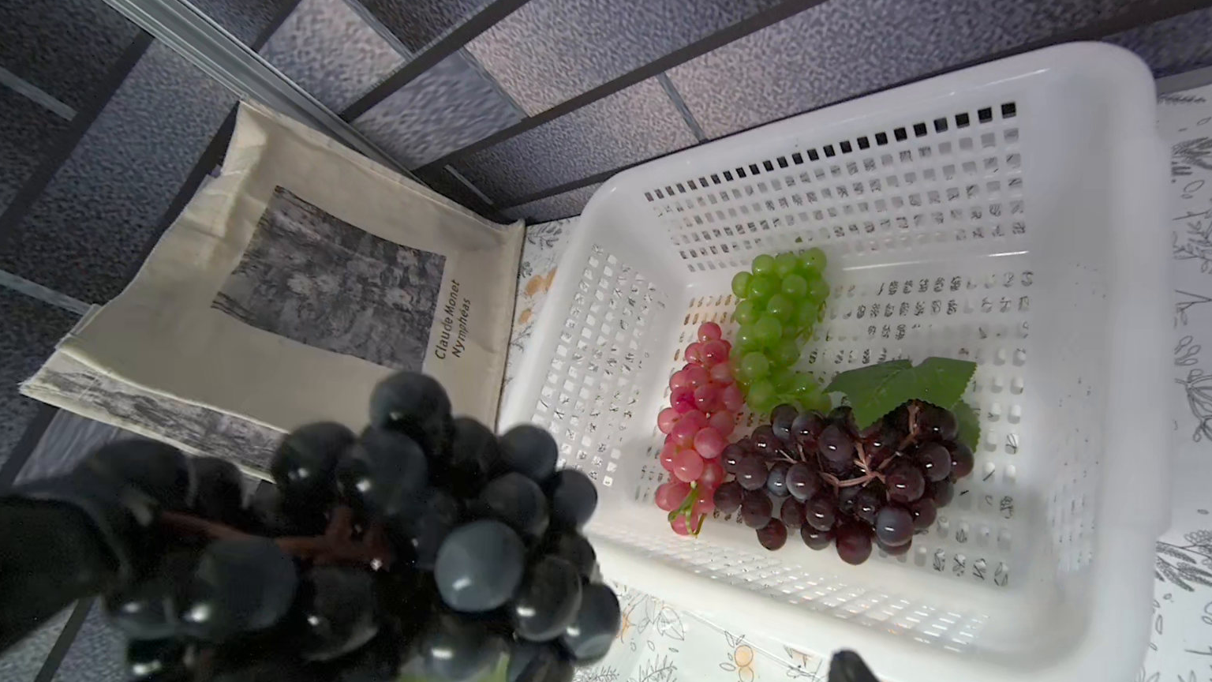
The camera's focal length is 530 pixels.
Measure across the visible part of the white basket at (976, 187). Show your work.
Actual size ≈ 34.7 cm
Edge pixels: (514, 383), (1168, 383)
Apparent size = 1168 - 514 = 654 px
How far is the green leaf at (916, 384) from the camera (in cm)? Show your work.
Actual size ≈ 6.0 cm
Edge pixels: (846, 398), (972, 374)
Apparent size = √((972 - 846)² + (398 - 374)²) = 128 px
Depth = focal length · actual size / apparent size = 530 · 6.0 / 128 = 24.8 cm
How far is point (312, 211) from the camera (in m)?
0.547
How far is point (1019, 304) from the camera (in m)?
0.306
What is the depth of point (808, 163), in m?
0.341
